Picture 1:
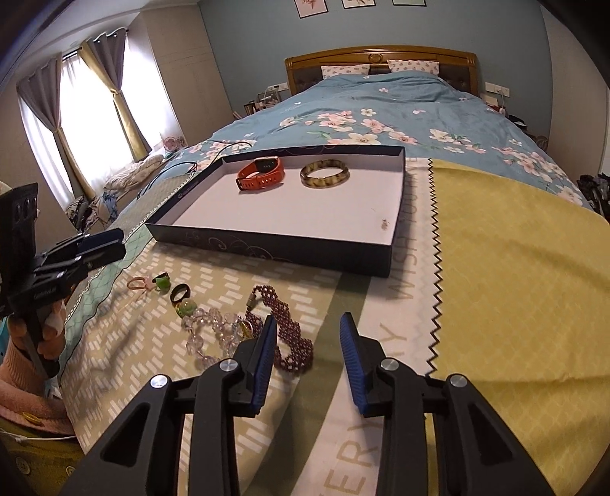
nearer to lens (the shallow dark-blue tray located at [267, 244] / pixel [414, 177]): the shallow dark-blue tray located at [267, 244]
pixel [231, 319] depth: 16 cm
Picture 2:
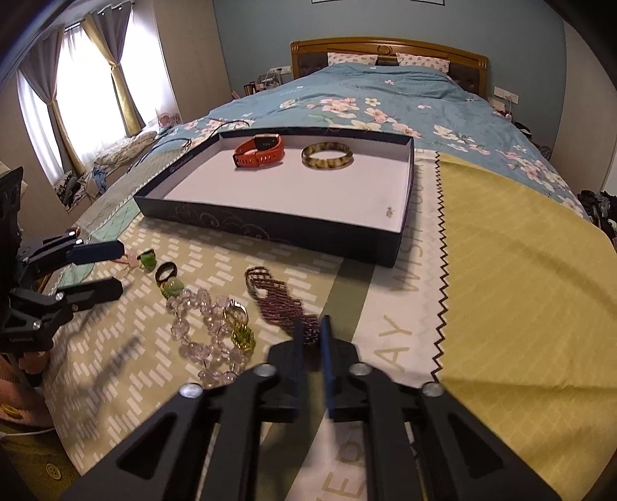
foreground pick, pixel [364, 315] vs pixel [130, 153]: pixel [364, 315]
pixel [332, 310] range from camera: 14 cm
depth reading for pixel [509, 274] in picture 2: 14 cm
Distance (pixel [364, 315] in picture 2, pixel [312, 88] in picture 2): 113 cm
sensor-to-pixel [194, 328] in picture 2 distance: 14 cm
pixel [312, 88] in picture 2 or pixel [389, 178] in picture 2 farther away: pixel [312, 88] in picture 2
